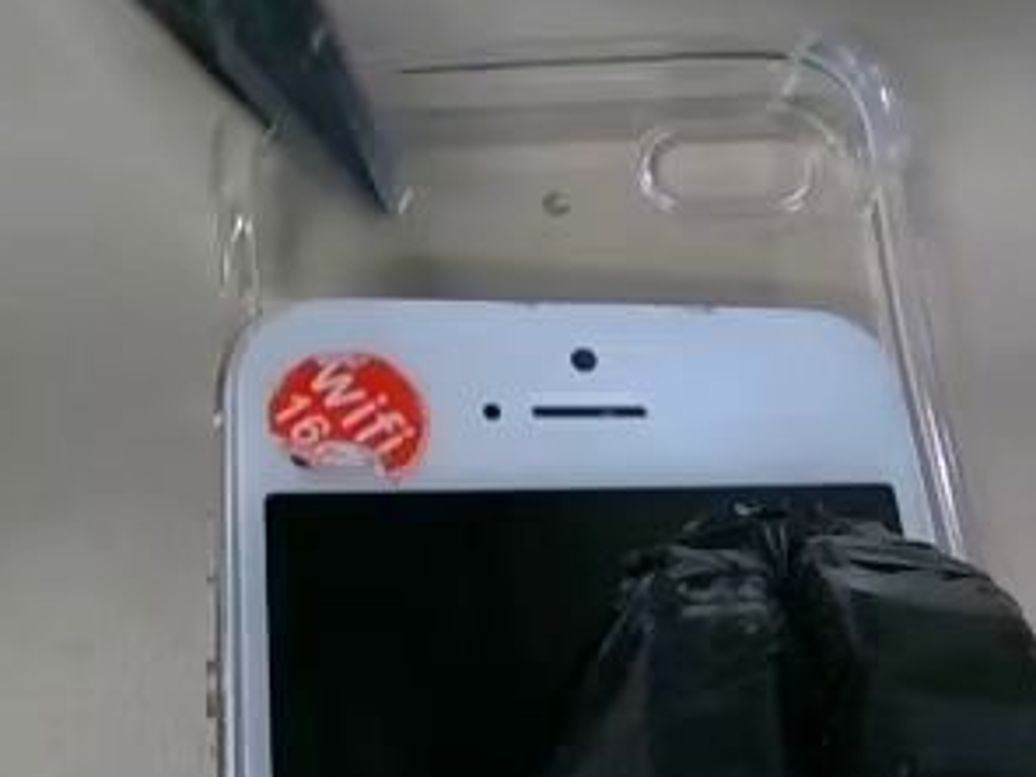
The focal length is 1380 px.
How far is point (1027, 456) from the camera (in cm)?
12.1
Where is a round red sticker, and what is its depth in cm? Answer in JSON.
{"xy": [348, 407], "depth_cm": 10.2}
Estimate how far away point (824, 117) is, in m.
0.127
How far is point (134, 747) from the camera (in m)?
0.103
